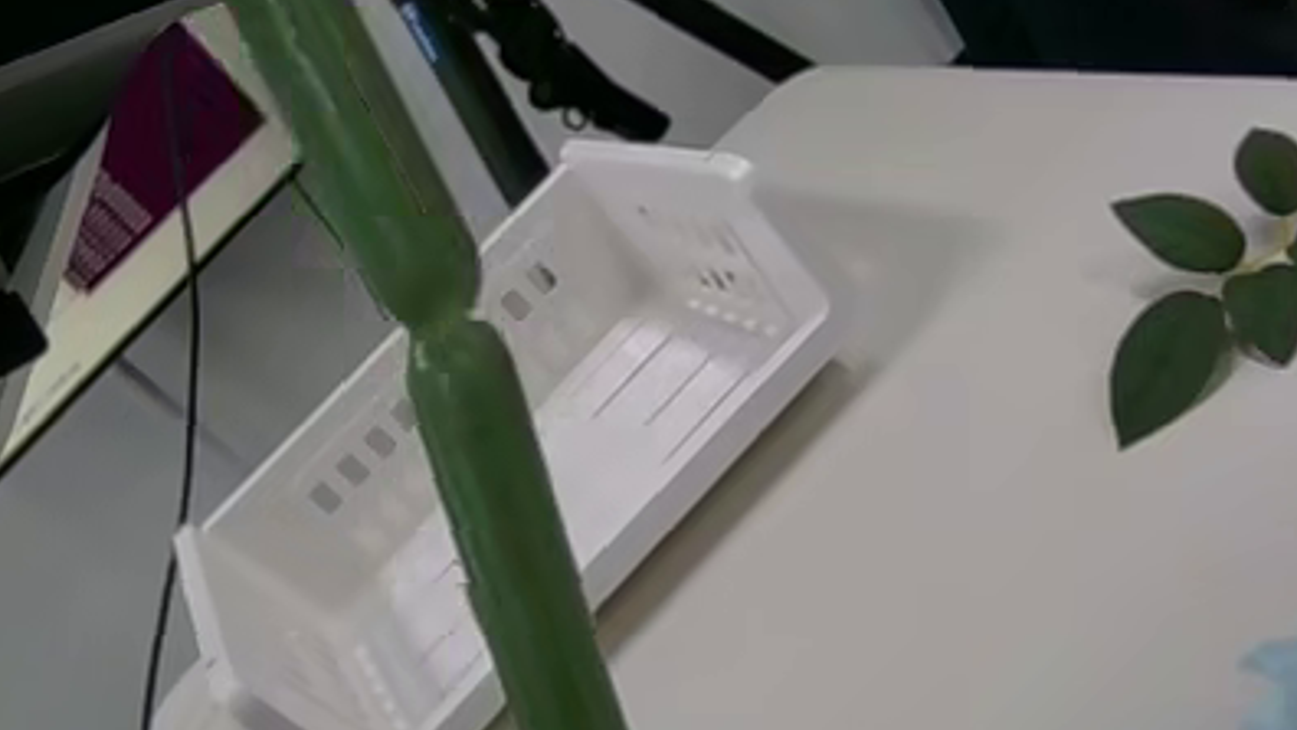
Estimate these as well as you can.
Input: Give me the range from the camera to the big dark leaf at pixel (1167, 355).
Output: Estimated at 52.0 cm.
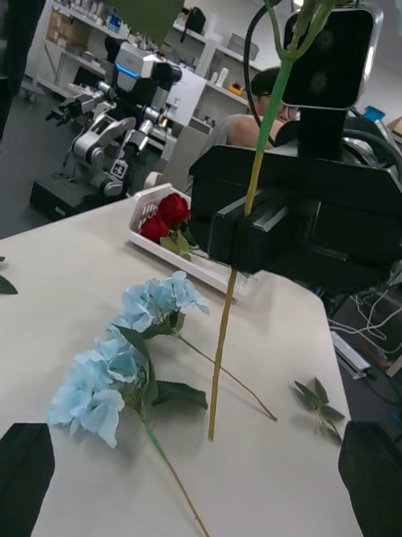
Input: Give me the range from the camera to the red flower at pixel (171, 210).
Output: Estimated at 85.2 cm.
